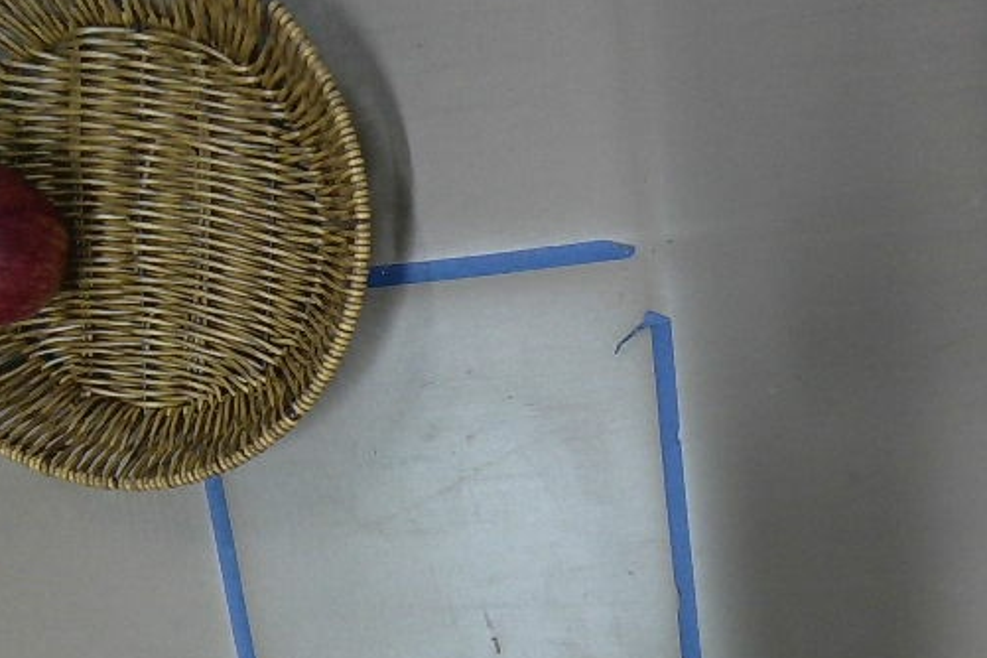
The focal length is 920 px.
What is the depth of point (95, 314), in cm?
45.0
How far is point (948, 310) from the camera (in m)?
0.426
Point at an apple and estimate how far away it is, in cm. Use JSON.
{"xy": [24, 229], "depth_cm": 40.1}
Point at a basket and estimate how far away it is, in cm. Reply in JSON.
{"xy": [182, 123], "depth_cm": 42.8}
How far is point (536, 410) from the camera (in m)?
0.452
